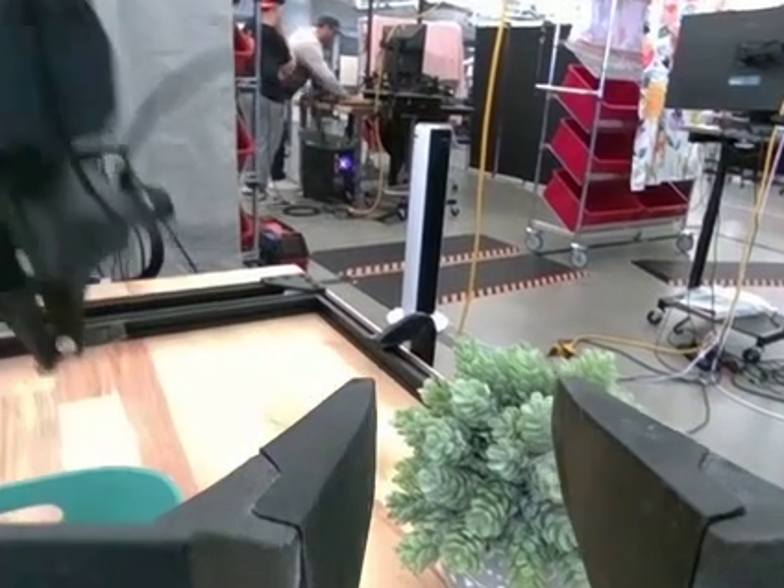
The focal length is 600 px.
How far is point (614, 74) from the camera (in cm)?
361.0
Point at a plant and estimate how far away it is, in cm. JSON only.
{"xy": [476, 496], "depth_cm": 26.1}
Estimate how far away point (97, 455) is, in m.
0.418
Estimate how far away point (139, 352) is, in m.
0.571
